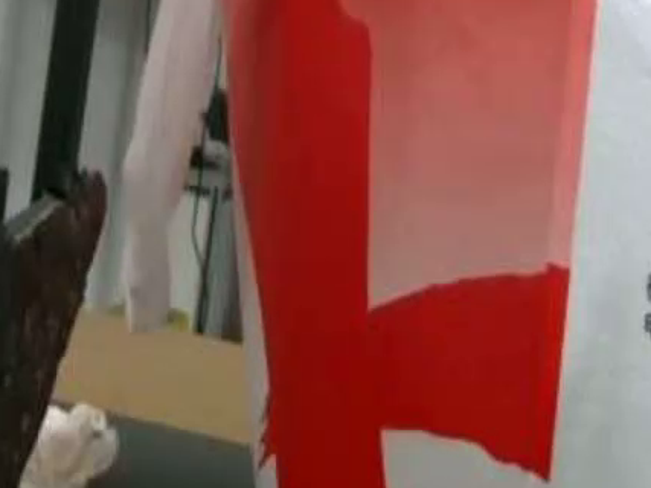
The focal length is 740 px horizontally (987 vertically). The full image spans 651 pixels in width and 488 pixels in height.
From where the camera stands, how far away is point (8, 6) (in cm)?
92.6

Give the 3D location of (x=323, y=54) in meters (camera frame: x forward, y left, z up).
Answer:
(0.185, 0.000, 0.036)

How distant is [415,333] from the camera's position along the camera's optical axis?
16.9 cm

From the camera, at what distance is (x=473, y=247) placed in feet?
0.53

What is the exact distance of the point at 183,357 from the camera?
0.71m

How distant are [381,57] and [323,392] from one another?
2.52 inches

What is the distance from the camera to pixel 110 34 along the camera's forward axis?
1070mm

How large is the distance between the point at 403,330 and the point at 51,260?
0.09m

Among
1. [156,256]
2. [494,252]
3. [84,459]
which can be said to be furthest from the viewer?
[84,459]

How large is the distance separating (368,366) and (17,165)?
0.94 metres

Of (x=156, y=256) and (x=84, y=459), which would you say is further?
(x=84, y=459)

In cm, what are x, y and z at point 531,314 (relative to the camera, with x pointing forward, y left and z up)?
(15.4, -4.3, -1.1)

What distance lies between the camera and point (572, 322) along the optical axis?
0.15 metres

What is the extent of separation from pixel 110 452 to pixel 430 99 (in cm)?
33.2

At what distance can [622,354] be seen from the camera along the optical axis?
0.496ft

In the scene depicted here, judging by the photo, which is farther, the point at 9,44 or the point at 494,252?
the point at 9,44

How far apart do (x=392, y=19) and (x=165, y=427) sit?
0.40m

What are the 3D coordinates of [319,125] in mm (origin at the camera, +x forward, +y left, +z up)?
(187, 1, 23)

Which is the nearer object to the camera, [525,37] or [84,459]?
[525,37]

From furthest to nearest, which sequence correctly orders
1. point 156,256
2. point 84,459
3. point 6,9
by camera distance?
point 6,9
point 84,459
point 156,256

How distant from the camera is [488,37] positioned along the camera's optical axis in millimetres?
164

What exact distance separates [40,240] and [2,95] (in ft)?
3.05

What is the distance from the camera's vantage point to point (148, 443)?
1.654 ft
